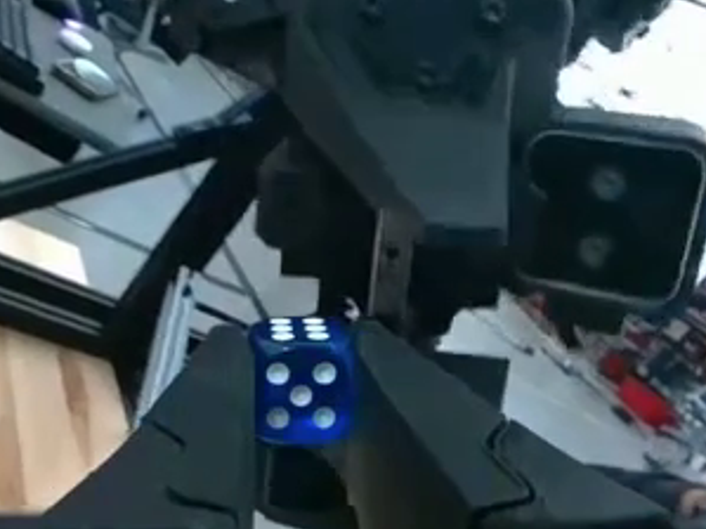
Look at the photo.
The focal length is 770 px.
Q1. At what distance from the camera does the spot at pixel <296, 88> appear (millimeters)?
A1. approx. 154 millimeters

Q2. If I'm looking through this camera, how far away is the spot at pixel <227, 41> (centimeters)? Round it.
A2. approx. 27 centimeters

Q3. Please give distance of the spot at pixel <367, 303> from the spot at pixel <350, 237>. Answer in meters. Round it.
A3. approx. 0.02 meters

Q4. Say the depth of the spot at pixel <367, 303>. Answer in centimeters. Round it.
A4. approx. 20 centimeters

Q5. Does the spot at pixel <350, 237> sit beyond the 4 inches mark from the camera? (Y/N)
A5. Y

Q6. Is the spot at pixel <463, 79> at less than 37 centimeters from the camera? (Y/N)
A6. Y

